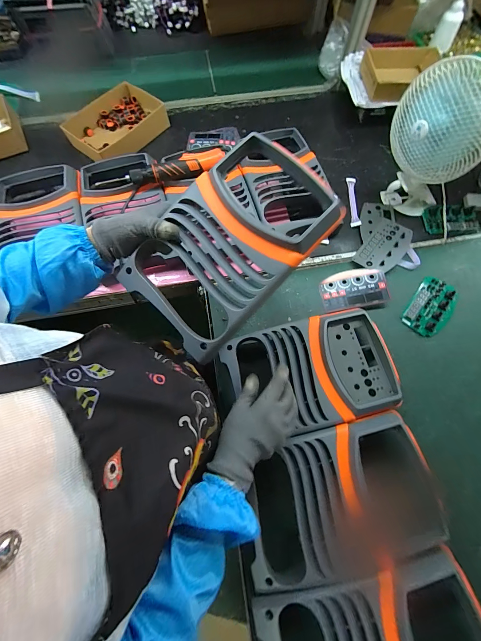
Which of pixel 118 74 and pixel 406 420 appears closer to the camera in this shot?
pixel 406 420

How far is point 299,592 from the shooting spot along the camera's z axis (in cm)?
44.2

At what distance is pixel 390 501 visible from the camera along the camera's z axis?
481 mm

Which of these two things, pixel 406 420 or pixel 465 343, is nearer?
pixel 406 420

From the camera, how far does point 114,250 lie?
414 millimetres

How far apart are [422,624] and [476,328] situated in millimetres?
538

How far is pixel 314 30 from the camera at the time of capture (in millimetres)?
975

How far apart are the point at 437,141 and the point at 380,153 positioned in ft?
0.996

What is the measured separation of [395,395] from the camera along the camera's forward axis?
48.7cm

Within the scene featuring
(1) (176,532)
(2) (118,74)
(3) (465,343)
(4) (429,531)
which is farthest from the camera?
(2) (118,74)

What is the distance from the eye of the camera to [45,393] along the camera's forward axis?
19.6 cm

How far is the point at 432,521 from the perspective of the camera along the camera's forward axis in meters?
0.444

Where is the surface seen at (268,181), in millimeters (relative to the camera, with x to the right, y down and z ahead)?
(72, -353, 644)

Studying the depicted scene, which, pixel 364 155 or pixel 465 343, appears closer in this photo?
pixel 465 343

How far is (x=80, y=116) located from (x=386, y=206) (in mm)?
937

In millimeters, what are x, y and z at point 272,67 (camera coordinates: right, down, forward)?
(123, -958, 931)

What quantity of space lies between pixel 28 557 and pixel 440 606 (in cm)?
66.7

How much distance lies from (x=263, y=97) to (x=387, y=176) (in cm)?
50.3

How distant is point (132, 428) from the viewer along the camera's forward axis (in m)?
0.243

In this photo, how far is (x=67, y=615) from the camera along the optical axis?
17.0 centimetres

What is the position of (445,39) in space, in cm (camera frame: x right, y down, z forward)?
(62.3, -85.7, 73.0)

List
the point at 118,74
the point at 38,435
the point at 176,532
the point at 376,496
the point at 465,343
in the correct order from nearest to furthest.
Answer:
the point at 38,435 → the point at 176,532 → the point at 376,496 → the point at 465,343 → the point at 118,74

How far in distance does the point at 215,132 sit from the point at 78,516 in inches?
37.66
